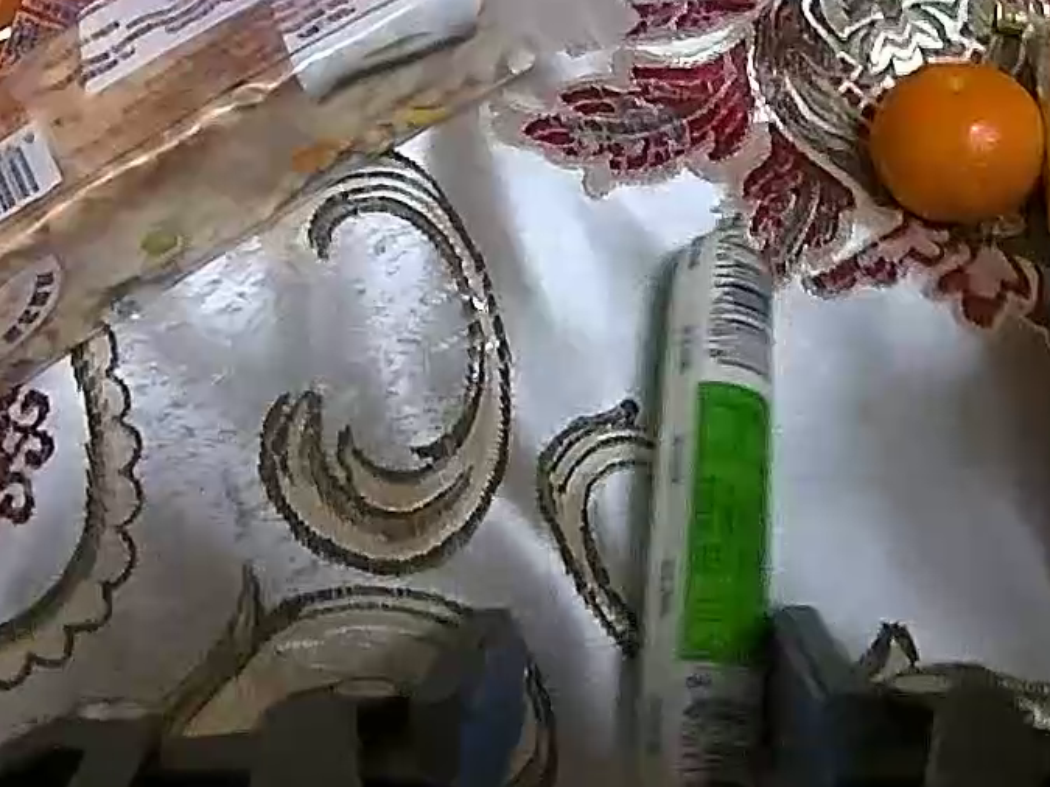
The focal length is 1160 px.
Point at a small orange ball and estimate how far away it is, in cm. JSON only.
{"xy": [959, 125], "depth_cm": 20.5}
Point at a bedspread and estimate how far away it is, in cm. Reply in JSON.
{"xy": [336, 406], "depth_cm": 17.5}
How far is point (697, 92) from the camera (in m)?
0.214
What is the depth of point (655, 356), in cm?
18.5
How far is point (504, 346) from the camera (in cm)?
18.2
